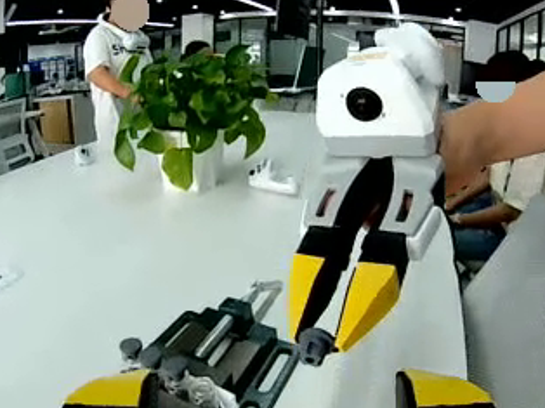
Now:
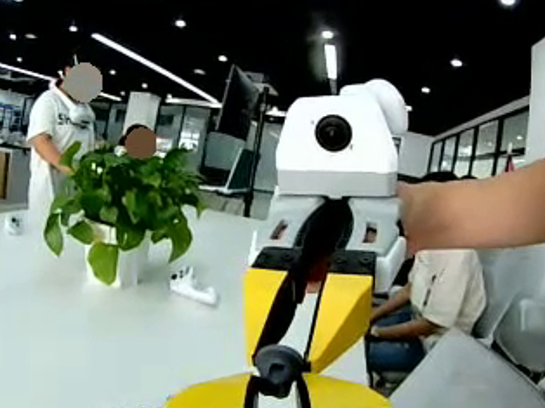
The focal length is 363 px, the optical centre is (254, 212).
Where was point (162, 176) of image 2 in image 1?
[226, 73]
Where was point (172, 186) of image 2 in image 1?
[239, 81]
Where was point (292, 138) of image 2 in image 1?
moved
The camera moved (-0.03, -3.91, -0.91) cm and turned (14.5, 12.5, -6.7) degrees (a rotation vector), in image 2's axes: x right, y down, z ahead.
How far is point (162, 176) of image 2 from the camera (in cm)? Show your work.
In image 1: (226, 73)
Lens distortion: too large to triangulate
Depth by eye ≈ 67.1 cm
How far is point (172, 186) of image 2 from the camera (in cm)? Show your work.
In image 1: (239, 81)
Lens distortion: too large to triangulate
Depth by eye ≈ 67.8 cm
